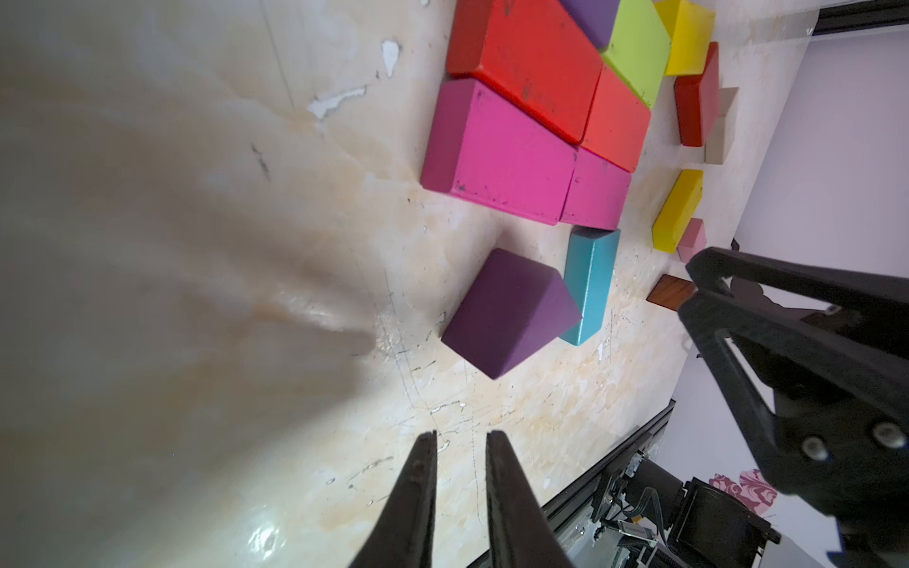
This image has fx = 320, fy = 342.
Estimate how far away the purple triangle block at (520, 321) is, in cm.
12.0
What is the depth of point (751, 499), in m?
0.619
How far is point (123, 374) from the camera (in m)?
0.064
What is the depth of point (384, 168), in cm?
8.8
